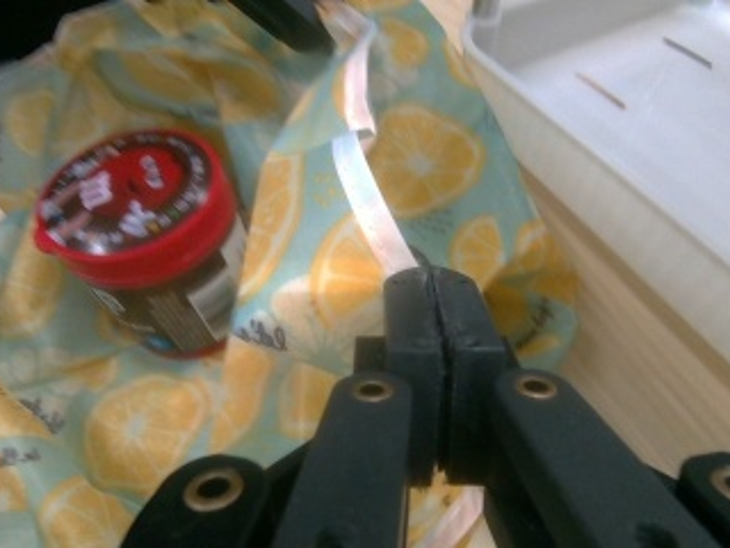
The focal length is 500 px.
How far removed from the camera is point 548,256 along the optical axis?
0.18m

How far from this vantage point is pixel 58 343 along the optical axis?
21.0 centimetres

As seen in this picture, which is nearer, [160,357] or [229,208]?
[229,208]

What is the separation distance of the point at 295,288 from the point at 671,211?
0.400 feet

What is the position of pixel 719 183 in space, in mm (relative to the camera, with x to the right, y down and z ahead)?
(158, -40, 215)

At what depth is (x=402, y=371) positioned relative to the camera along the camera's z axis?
7.9 cm

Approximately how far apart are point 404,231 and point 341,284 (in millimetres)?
64

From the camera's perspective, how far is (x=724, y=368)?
19.7 cm

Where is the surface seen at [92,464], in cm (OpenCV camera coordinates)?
(-10.2, 7.1, 18.8)

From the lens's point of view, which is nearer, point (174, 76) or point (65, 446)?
point (65, 446)

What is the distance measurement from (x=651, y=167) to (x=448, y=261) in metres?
0.13

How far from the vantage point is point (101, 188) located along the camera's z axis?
178 millimetres

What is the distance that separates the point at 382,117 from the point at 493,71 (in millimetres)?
54

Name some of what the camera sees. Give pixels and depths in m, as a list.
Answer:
- jar (142, 234): 0.168 m

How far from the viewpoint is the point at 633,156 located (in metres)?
0.23

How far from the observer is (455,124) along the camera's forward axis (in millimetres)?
197

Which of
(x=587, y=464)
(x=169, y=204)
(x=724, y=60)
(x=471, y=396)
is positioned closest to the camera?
(x=587, y=464)

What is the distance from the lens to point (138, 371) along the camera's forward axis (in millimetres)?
212
